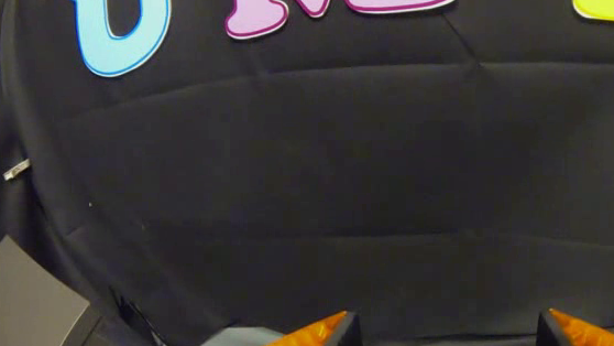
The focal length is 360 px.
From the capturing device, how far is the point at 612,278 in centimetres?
56.1

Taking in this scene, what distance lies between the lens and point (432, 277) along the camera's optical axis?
70.3cm

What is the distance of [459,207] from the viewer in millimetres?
584

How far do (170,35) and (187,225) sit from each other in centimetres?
49.6

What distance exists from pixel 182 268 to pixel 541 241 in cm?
95.7

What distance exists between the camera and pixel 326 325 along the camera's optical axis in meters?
0.143

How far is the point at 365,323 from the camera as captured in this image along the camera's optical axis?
2.885 ft

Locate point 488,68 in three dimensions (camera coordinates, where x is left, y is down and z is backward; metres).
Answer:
(-0.249, -0.177, -0.441)

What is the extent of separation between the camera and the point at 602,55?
0.356 m

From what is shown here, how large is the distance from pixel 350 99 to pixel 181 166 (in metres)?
0.419

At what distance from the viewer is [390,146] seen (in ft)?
1.844

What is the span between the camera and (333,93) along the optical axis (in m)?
0.546

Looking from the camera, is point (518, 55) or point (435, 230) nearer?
point (518, 55)

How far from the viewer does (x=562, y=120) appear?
1.428 feet

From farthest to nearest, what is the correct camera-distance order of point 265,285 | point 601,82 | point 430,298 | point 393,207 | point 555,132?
point 265,285, point 430,298, point 393,207, point 555,132, point 601,82

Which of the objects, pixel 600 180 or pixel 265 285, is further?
pixel 265 285

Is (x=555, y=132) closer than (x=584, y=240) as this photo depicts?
Yes

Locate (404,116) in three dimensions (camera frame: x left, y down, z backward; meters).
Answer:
(-0.147, -0.101, -0.526)

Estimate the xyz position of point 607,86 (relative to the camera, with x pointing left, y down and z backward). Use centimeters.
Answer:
(-43.7, -16.0, -37.6)

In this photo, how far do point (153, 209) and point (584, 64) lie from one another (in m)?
0.991

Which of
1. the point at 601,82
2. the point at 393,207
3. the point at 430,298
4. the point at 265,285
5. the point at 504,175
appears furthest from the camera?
the point at 265,285

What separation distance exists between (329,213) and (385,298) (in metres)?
0.305

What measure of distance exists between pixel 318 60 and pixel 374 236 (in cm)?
39.2
